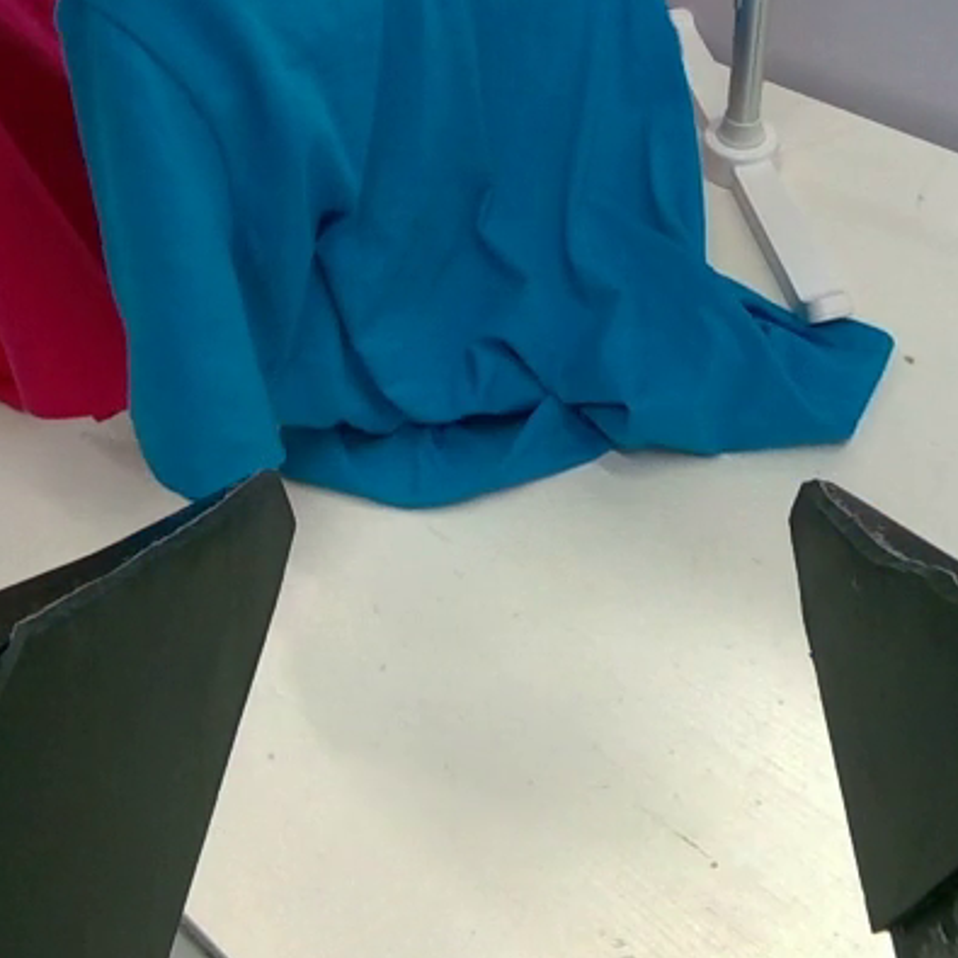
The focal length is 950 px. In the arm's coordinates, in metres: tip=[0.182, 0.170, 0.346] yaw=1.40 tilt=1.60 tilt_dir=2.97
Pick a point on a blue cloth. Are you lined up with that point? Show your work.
Blue cloth: at (379, 90)
Going straight down, the gripper lands at: (588, 947)
Gap right in the image ≈ -0.091 m
Gap up in the image ≈ 0.304 m
Image right, in the arm's axes = (cos(yaw), sin(yaw)) = (cos(1.40), sin(1.40)) = (0.170, 0.985)
Image up, in the arm's axes = (-sin(yaw), cos(yaw)) = (-0.985, 0.170)
Move = gap right * image right + gap up * image up = -0.091 * (0.170, 0.985) + 0.304 * (-0.985, 0.170) = (-0.315, -0.038) m
Goal = tip + move = (0.182, 0.170) + (-0.315, -0.038) = (-0.133, 0.132) m
Length of the move = sqrt((-0.315)^2 + (-0.038)^2) = 0.317 m
Lined up (within 0.02 m)? 0.317 >= 0.02, so no
